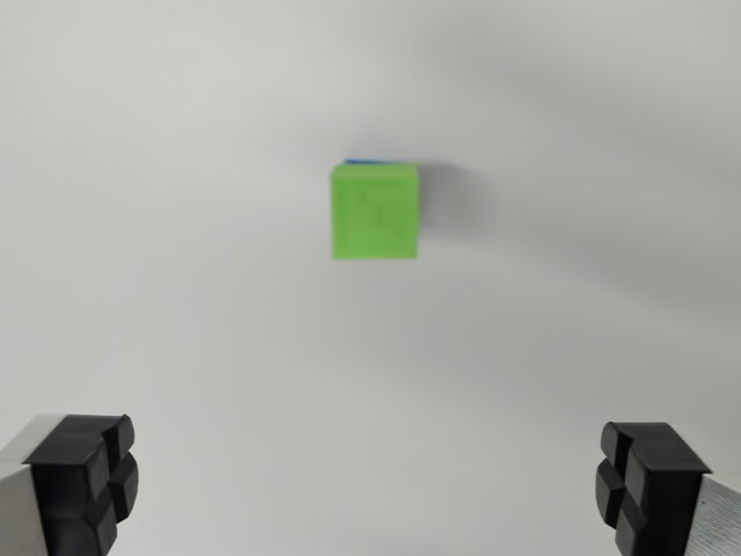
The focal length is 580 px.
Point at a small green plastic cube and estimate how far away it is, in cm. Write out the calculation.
Position in the image: (374, 196)
Endpoints: (331, 211), (418, 211)
Apparent size = 418 − 331 = 87 px
True size ≈ 5.3 cm
Distance from the camera = focal length × true size / apparent size = 580 × 5.3 / 87 = 35.3 cm
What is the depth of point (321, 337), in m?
0.494
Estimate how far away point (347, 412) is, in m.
0.514
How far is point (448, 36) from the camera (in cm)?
42.8
